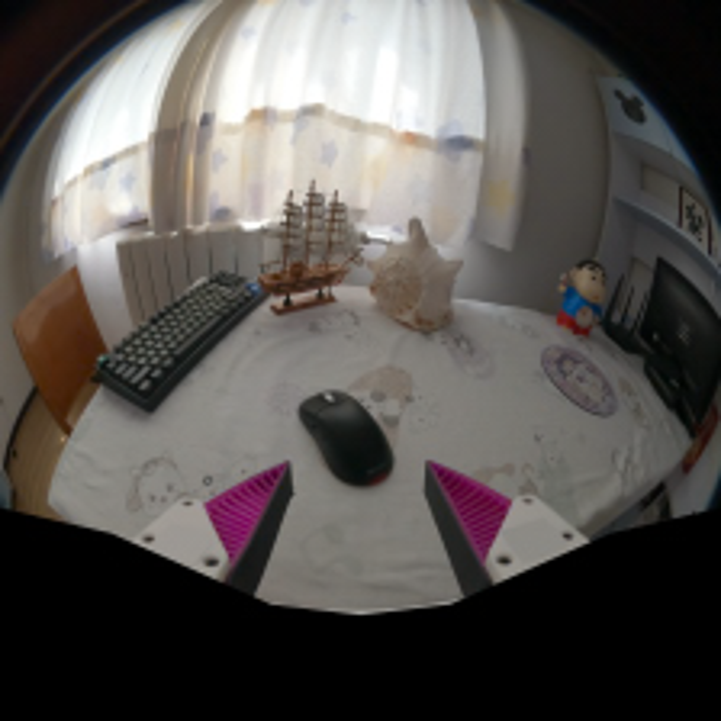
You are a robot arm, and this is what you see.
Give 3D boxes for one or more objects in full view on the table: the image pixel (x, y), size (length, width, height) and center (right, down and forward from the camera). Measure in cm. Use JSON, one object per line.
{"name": "black computer mouse", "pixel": [352, 442], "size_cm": [11.1, 5.7, 3.2], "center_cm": [-1.7, 7.7, 27.9]}

